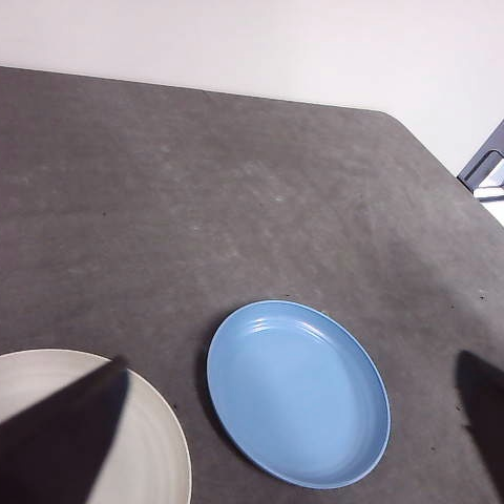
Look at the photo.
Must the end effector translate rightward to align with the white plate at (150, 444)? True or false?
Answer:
False.
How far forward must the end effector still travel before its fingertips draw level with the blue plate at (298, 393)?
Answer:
29.7 centimeters.
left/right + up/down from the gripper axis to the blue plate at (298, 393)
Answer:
0.3 centimeters right, 23.2 centimeters down.
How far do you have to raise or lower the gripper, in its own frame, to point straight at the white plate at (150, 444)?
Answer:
20.9 centimeters down.
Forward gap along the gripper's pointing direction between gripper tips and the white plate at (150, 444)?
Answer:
20.2 centimeters.
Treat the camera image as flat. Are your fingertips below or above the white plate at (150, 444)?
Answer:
Above.
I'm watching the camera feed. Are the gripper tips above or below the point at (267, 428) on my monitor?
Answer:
Above.
